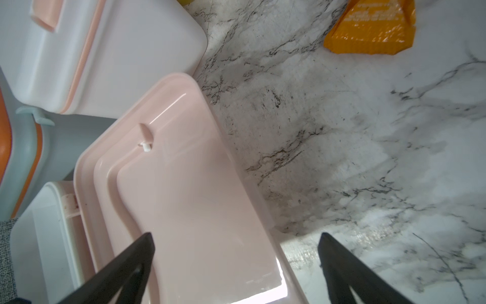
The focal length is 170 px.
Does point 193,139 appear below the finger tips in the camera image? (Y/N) N
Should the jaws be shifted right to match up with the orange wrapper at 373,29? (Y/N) Y
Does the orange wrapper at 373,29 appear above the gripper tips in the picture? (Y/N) Y
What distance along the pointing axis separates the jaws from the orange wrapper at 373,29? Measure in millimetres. 115 mm
